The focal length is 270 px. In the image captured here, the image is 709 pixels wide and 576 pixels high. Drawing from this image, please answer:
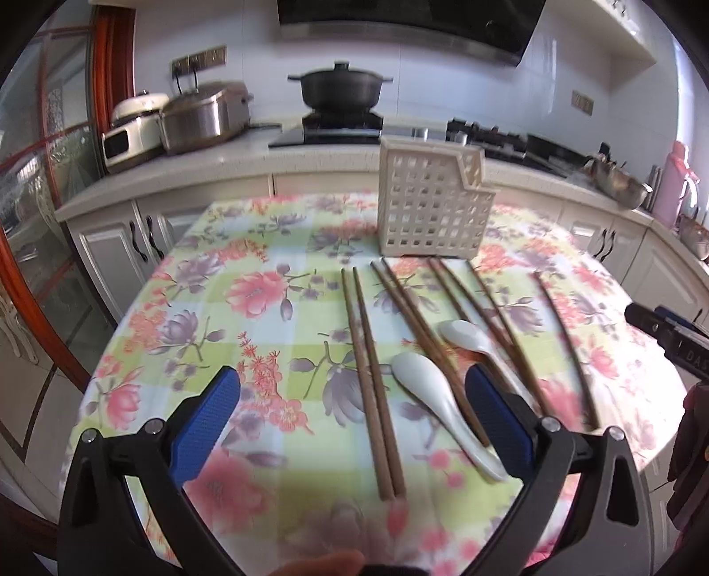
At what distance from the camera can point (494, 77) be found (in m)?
0.758

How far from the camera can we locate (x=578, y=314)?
27.9 centimetres

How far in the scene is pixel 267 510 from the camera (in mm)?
134

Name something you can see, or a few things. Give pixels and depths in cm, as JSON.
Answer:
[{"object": "larger spoon", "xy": [443, 408], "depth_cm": 18.7}, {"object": "single stick", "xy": [571, 344], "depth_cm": 23.9}, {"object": "smaller spoon", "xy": [468, 335], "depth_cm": 23.2}, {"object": "white lattice basket", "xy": [431, 204], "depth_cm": 30.6}, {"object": "black pot", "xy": [340, 85], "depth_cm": 54.4}]

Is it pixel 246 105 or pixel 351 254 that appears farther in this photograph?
pixel 246 105

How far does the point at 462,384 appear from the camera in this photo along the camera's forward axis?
0.211 meters

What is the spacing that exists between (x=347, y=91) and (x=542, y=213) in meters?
0.581

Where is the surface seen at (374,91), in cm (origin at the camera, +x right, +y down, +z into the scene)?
(5.7, -54.2, 59.6)

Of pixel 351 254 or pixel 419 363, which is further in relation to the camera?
pixel 351 254

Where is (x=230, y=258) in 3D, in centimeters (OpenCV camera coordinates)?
(-17.2, -4.6, 35.5)

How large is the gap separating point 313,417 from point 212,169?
50.6cm

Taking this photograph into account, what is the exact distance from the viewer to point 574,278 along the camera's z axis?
341 mm

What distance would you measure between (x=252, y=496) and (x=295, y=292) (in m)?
0.215

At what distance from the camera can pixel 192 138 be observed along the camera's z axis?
0.584 meters

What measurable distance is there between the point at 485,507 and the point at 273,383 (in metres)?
0.197

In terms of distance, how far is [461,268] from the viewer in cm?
34.6

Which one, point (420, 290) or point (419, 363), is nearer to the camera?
point (419, 363)

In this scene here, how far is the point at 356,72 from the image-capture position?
0.538 metres
